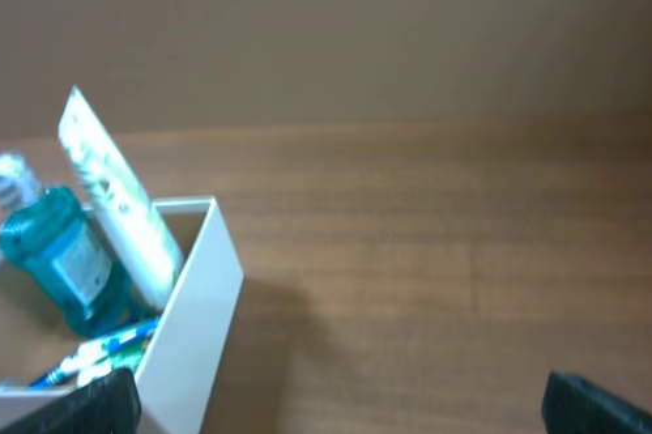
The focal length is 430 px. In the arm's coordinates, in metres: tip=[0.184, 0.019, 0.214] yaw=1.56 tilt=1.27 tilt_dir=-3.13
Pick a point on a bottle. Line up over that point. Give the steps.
Bottle: pixel (48, 243)
Where the gripper would land: below the image
Offset right in the image: about -0.249 m
Offset up in the image: about 0.193 m
Image right, in the arm's axes = (cos(yaw), sin(yaw)) = (cos(1.56), sin(1.56)) = (0.011, 1.000)
Image up, in the arm's axes = (-sin(yaw), cos(yaw)) = (-1.000, 0.011)
Move = offset right * image right + offset up * image up = -0.249 * (0.011, 1.000) + 0.193 * (-1.000, 0.011) = (-0.196, -0.247) m
Goal = tip + move = (0.184, 0.019) + (-0.196, -0.247) = (-0.012, -0.228) m
Distance to move = sqrt((-0.196)^2 + (-0.247)^2) = 0.315 m
Already lined up (within 0.02 m)? 0.315 >= 0.02, so no
